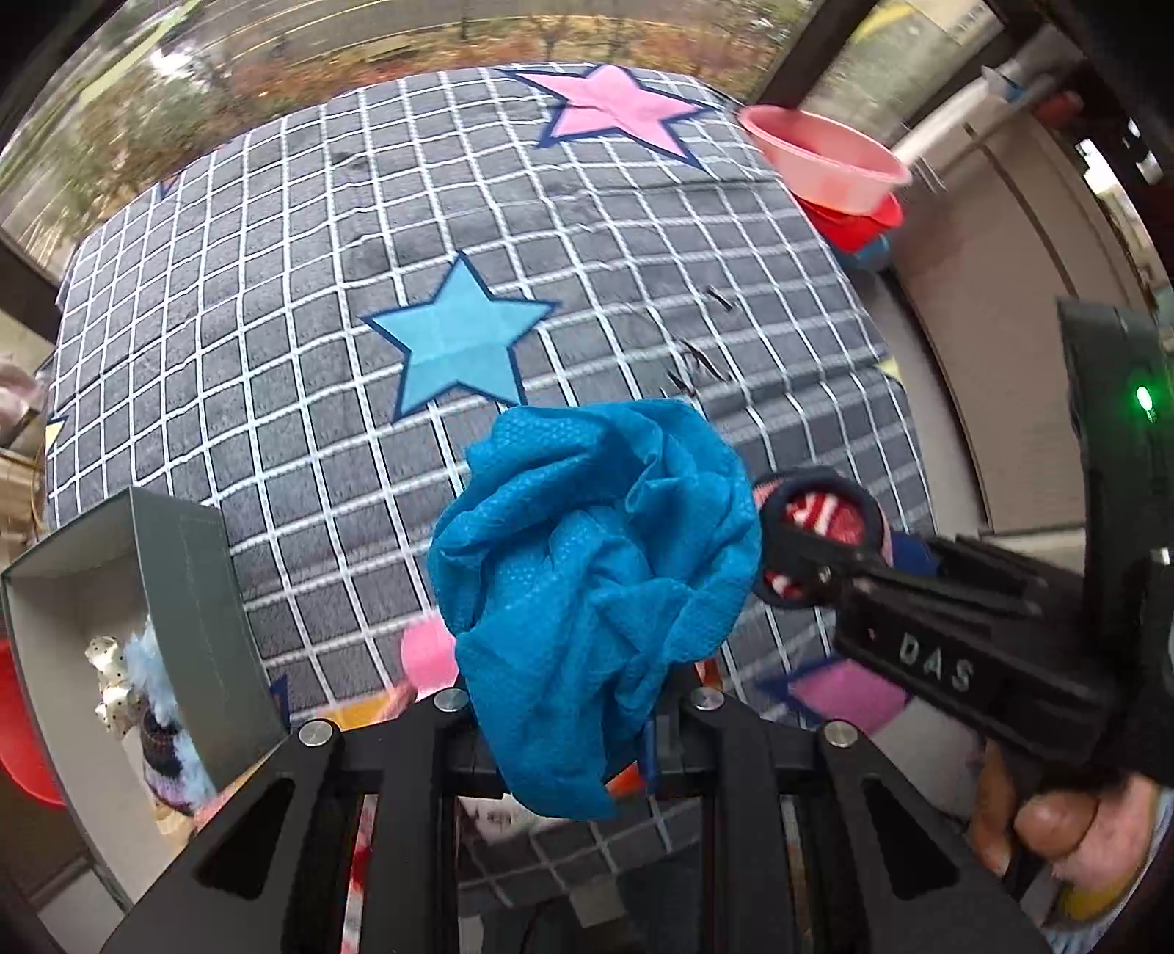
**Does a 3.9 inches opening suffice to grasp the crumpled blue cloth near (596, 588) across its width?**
Yes.

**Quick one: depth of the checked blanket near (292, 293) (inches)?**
About 9.9 inches.

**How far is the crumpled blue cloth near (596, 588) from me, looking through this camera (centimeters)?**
About 7.2 centimeters.

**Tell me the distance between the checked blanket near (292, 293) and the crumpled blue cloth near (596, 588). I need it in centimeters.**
About 31.9 centimeters.

